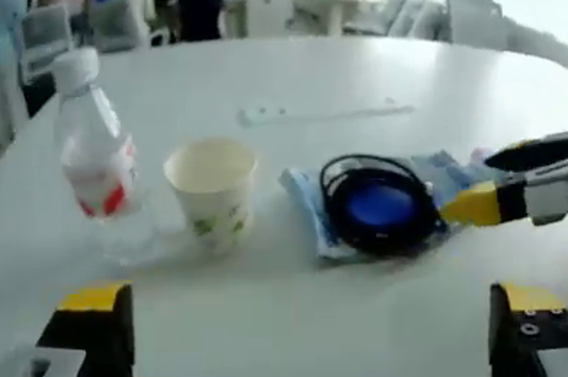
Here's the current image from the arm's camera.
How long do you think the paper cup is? 8.4 centimeters
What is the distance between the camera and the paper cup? 23.9 centimeters
